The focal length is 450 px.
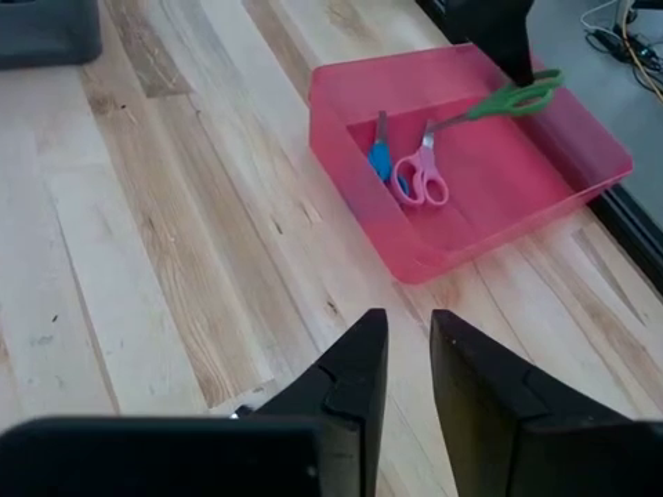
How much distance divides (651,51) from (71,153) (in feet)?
10.745

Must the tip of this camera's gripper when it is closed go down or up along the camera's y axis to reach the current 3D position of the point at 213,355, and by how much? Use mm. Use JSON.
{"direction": "down", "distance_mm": 50}

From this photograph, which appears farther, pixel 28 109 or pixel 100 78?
pixel 100 78

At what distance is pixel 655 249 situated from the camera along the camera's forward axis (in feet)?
1.342

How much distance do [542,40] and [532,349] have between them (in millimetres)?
2607

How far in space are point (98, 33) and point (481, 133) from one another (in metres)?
0.371

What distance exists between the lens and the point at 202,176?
368mm

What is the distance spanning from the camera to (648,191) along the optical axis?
1946 mm

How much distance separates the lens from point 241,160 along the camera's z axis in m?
0.383

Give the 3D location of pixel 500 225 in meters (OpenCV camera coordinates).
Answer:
(0.158, -0.021, 0.407)

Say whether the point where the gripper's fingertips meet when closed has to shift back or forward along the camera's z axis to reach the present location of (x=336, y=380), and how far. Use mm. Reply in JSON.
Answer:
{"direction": "back", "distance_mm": 39}

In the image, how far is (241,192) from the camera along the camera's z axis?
0.367 metres

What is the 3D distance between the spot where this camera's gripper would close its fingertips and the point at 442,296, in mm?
259

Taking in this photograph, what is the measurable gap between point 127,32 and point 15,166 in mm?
176

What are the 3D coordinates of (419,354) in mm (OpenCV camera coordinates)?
(65, 78, 327)

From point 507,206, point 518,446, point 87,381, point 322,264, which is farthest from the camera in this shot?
point 507,206

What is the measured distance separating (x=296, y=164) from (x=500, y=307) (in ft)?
0.695

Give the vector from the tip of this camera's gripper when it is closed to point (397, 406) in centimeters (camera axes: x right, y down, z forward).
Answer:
(2.6, 8.9, 19.6)

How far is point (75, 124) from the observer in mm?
367

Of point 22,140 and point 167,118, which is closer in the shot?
point 22,140

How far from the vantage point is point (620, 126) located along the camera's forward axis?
84.95 inches

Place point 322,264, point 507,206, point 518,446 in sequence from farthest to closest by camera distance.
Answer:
point 507,206
point 322,264
point 518,446

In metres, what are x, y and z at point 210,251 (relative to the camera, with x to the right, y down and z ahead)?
(-0.087, 0.003, 0.335)

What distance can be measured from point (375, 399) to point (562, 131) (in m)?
0.465

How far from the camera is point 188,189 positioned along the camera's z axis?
0.358 meters

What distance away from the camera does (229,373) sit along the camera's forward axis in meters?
0.293

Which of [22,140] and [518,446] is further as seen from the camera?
[22,140]
